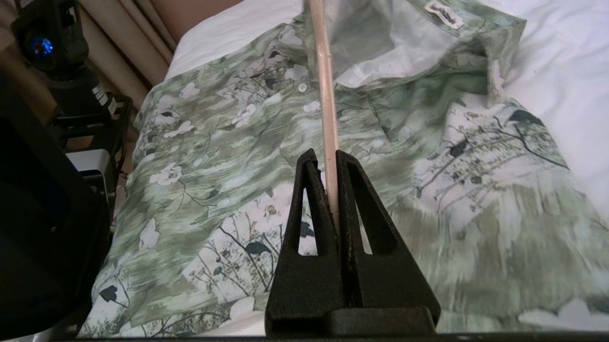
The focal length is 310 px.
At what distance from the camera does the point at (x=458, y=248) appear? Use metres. about 0.213 metres
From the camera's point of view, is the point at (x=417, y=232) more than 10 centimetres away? yes
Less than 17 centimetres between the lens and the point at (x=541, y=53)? no
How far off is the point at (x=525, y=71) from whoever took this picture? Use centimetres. about 30.1 centimetres
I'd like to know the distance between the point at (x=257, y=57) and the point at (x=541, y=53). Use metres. about 0.412 metres
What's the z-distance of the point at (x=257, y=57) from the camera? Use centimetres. about 54.4 centimetres
